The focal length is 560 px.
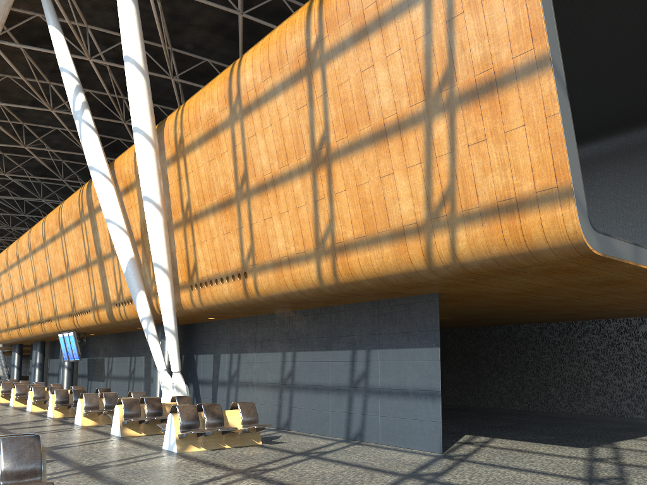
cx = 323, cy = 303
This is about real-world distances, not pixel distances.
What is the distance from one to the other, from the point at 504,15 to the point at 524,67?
0.73 metres

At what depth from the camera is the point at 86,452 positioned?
10.5m

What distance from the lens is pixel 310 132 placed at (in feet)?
33.3

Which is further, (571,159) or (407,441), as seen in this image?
(407,441)

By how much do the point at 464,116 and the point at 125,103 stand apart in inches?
1254

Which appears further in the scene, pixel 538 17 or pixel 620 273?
pixel 620 273

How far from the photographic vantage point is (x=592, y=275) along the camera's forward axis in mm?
8596

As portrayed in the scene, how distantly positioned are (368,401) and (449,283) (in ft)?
12.1

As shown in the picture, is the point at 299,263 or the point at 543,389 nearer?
the point at 299,263

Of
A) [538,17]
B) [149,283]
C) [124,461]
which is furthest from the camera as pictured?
[149,283]

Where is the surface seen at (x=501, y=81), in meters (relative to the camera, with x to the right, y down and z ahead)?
(2.31, -2.87, 7.22)

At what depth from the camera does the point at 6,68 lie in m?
28.9

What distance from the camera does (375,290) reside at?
10.4 m

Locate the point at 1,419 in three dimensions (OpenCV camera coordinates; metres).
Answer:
(-9.86, 3.56, 17.07)

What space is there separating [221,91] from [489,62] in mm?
6676

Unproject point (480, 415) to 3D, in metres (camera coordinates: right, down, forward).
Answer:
(5.21, 3.73, 18.48)

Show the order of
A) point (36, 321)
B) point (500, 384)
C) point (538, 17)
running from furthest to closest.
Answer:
1. point (36, 321)
2. point (500, 384)
3. point (538, 17)

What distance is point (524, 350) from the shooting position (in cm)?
2078

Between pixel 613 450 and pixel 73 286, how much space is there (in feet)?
64.7

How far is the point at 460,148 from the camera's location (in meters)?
7.85

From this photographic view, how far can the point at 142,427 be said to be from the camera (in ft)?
43.3

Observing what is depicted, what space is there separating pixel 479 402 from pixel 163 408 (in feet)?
43.5

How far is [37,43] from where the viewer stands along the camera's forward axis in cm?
2690
